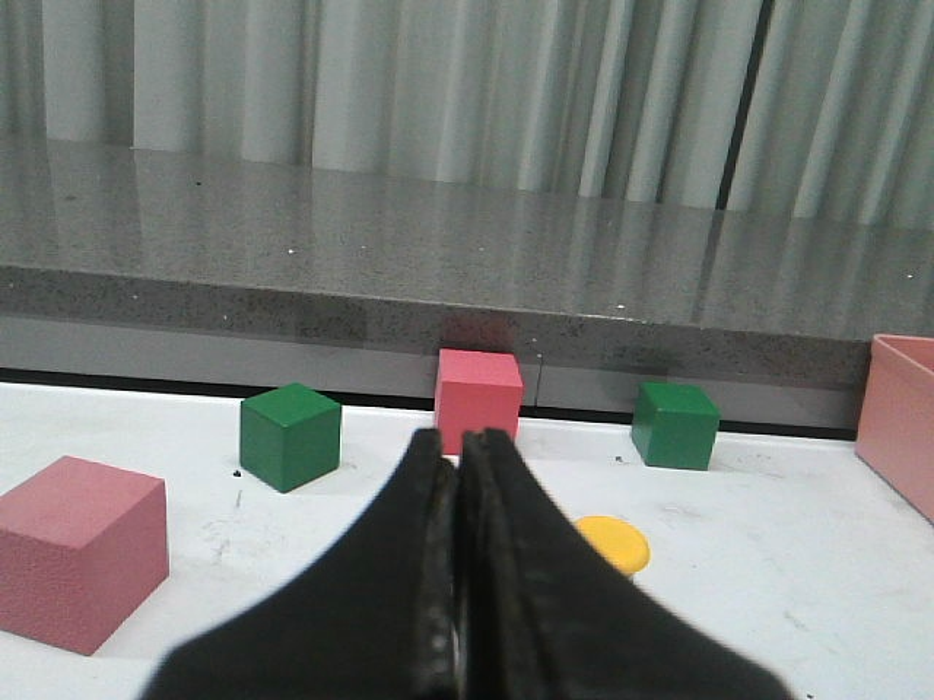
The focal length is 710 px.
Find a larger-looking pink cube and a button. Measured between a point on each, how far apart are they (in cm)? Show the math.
Larger-looking pink cube: at (78, 549), depth ≈ 30.6 cm
Button: at (613, 543), depth ≈ 31.8 cm
Offset across the image ≈ 23.0 cm
Depth offset = 31.8 − 30.6 = 1.2 cm
Total distance = √(offset across the image² + depth offset²) = √(23.0² + 1.2²) = 23.0 cm
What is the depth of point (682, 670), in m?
0.059
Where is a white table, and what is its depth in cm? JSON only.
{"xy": [761, 582], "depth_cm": 42.6}
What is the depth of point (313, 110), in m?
1.130
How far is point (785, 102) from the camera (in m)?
1.153
